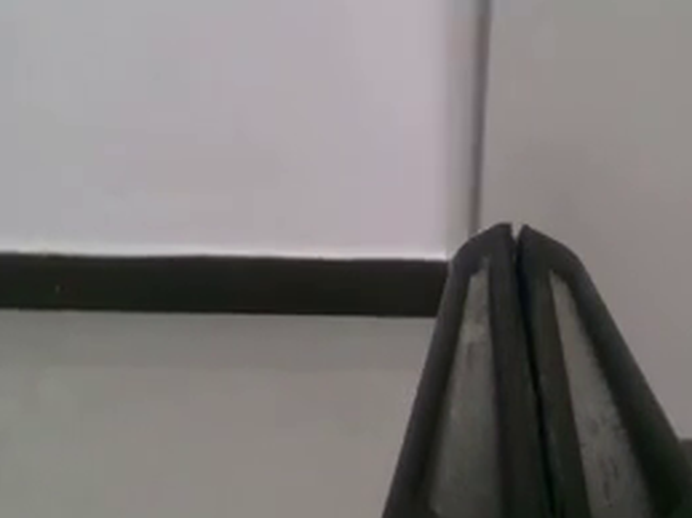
1. Camera-to-spot at pixel (260, 431) range?
27 inches.
2. Distance from camera: which is greater, the spot at pixel (102, 134) or the spot at pixel (508, 126)?
The spot at pixel (102, 134).
3. Tell me the distance from the viewpoint to the spot at pixel (410, 238).
29 inches.
4. Distance of the spot at pixel (207, 396) from camera < 51 inches? Yes or no?
Yes.
5. What is the Euclidean distance between the spot at pixel (436, 78) and the spot at pixel (508, 126)?
11 inches.
6. Estimate the camera's range to the spot at pixel (436, 78).
25 inches.
